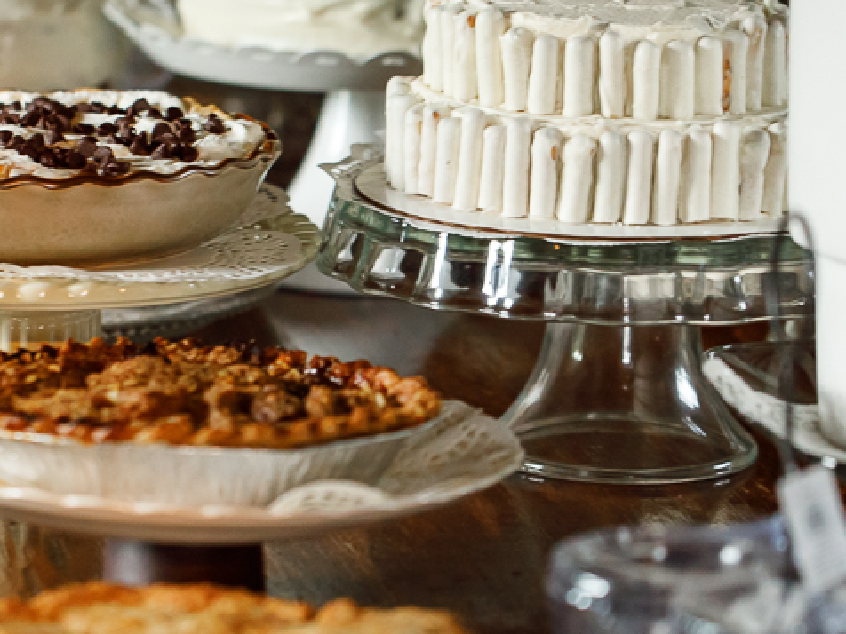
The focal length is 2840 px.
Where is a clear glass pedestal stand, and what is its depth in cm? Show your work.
Position in the image: (590, 336)
Edge pixels: (327, 219), (758, 450)
Span in the image = √((758 - 327)² + (450 - 219)²) = 489 px
Actual span ≈ 25.9 cm
Distance = focal length · actual span / span in the image = 2840 · 25.9 / 489 = 150.4 cm
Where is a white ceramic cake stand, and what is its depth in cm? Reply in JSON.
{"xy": [15, 290], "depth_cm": 150.9}
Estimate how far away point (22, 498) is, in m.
1.262
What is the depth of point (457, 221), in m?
1.480
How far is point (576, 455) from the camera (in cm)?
155.3
